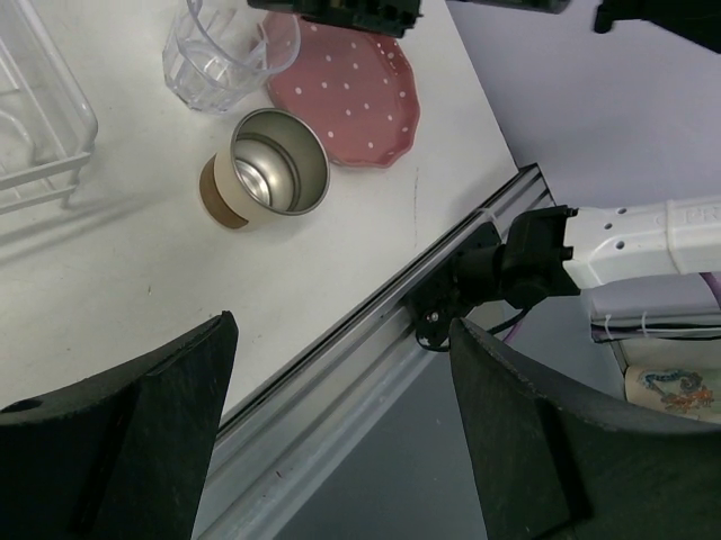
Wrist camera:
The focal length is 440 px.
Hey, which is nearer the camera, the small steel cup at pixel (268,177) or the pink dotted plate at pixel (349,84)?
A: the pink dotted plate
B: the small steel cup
B: the small steel cup
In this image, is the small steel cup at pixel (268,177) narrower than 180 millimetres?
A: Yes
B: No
A: Yes
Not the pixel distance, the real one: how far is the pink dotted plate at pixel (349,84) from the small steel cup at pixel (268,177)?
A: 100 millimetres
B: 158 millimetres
B: 158 millimetres
